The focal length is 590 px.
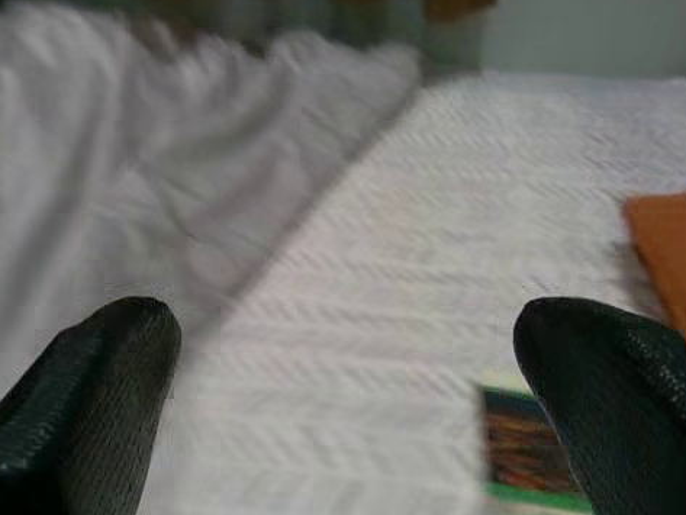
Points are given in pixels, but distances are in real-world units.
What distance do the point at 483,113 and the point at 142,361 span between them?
80.3cm

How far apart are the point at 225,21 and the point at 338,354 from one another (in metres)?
0.710

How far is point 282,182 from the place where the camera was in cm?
63.1

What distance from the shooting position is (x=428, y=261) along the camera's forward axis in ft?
1.871

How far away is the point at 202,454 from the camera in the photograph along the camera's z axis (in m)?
0.391

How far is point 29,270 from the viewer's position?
0.500 metres

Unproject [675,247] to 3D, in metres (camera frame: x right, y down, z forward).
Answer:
(0.265, -0.008, 0.480)

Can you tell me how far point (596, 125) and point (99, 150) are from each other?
638 mm

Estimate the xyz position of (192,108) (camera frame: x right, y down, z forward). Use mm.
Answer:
(-200, -197, 774)

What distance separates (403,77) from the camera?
33.37 inches

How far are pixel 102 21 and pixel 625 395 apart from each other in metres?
1.059

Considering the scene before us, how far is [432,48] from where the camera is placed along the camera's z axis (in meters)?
0.940

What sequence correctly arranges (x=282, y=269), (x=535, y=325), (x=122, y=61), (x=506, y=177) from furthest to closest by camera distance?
(x=122, y=61) → (x=506, y=177) → (x=282, y=269) → (x=535, y=325)

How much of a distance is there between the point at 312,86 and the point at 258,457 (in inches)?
22.12

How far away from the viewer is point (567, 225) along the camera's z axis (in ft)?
2.032

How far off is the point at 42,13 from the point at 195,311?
0.775 metres

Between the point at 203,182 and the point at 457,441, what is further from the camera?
the point at 203,182

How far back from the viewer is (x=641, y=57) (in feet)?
3.042

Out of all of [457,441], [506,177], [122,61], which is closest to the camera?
[457,441]

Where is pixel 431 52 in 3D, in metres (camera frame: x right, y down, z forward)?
(0.139, -0.322, 0.943)

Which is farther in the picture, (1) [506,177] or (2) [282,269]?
(1) [506,177]

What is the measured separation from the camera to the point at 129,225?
49.0 centimetres

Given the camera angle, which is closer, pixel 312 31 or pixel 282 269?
pixel 282 269
